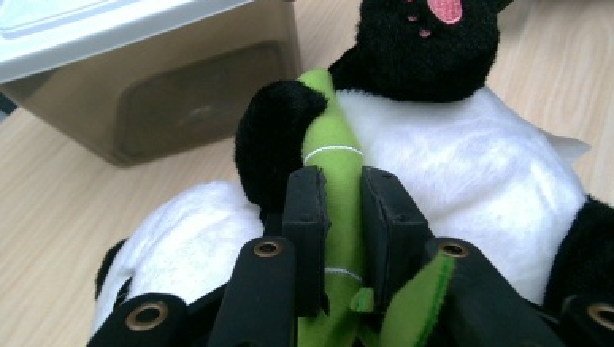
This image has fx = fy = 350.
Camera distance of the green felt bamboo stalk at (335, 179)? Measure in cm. 10
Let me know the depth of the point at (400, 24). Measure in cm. 12
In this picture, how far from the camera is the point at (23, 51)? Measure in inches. 8
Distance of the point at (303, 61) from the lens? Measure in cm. 35
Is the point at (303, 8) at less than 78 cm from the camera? Yes
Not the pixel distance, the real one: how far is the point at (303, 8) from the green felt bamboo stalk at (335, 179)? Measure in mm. 355
